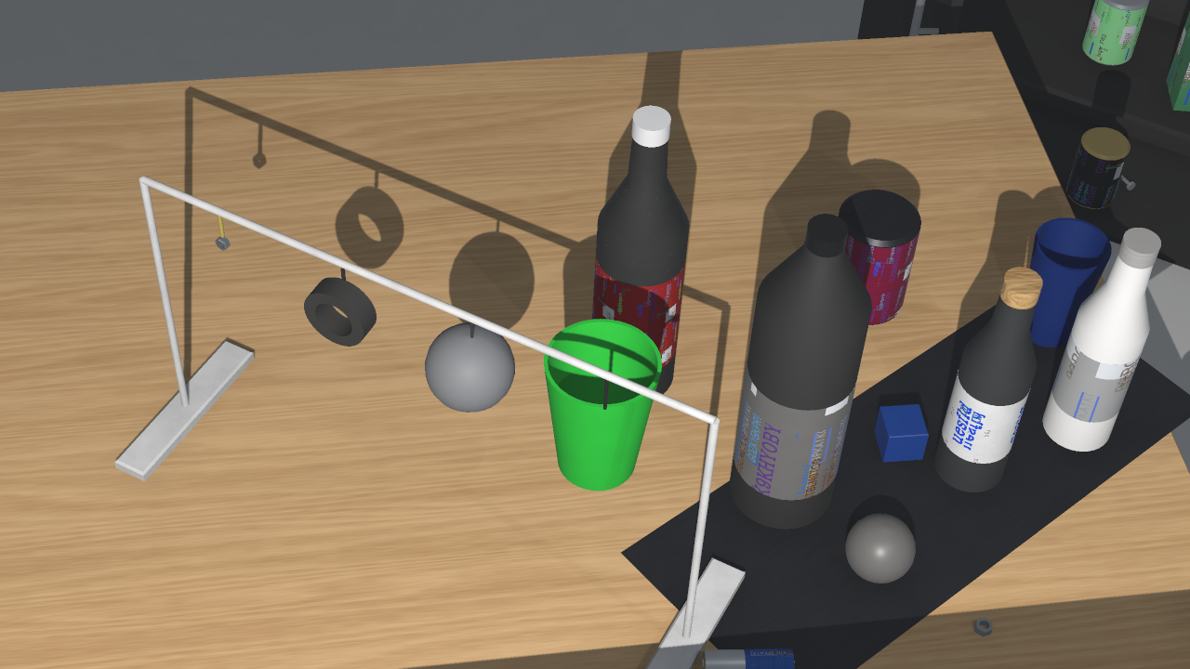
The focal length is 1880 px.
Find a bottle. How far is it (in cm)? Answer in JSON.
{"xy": [1104, 349], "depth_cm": 155.8}
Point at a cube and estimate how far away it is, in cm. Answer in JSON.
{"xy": [901, 433], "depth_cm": 161.4}
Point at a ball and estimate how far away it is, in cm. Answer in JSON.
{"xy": [880, 548], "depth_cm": 151.1}
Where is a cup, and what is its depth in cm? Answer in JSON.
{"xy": [591, 428], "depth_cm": 137.2}
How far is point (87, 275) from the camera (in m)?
1.751
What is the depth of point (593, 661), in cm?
148.9
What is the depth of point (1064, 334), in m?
1.724
